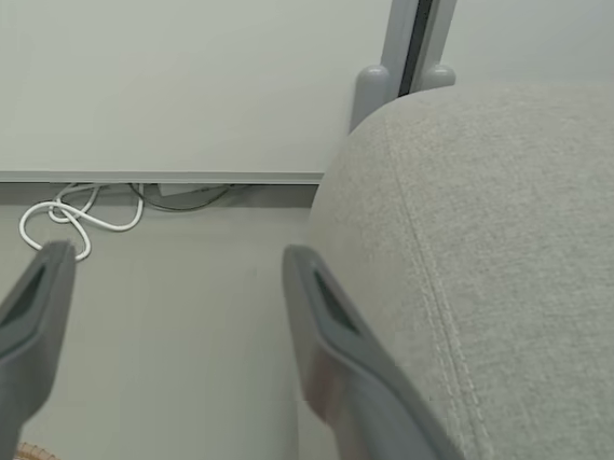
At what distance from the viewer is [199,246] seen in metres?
0.762

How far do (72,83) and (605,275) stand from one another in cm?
63.2

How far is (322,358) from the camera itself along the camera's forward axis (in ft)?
0.268

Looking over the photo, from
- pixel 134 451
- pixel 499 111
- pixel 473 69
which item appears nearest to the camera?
pixel 499 111

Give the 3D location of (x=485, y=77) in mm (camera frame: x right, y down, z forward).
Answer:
(214, -189, 715)

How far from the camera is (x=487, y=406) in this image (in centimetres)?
20.8

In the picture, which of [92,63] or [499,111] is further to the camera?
[92,63]

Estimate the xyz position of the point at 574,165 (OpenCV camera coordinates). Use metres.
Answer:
(0.134, -0.033, 0.306)

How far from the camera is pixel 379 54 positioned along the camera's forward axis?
68.3cm

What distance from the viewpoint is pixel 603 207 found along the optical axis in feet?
0.902

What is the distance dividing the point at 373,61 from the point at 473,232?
46.4 centimetres

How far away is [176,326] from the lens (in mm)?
643

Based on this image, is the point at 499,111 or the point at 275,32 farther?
the point at 275,32

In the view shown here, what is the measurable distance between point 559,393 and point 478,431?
1.19 inches

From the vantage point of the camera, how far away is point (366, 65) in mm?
690

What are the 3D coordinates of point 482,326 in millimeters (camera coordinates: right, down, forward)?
(69, 39, 233)

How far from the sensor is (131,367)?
0.588 m

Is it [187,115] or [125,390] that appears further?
[187,115]

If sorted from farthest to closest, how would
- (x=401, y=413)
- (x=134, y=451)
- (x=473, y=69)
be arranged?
1. (x=473, y=69)
2. (x=134, y=451)
3. (x=401, y=413)

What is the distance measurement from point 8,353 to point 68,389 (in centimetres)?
55.4

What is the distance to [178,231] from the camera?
2.570 feet

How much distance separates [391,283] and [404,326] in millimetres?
29

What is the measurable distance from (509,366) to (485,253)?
0.061 meters
